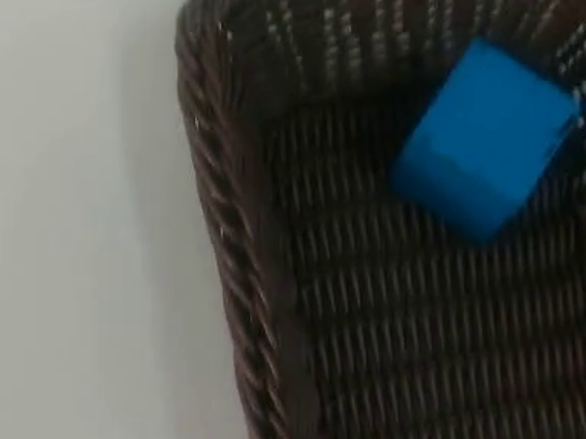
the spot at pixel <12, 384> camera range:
38 centimetres.
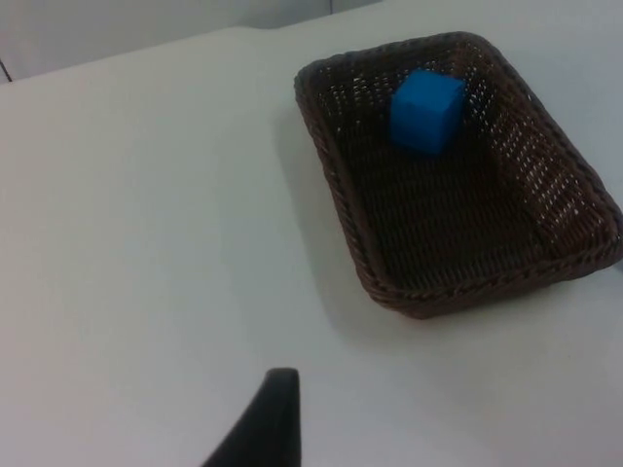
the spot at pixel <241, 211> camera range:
54 centimetres.
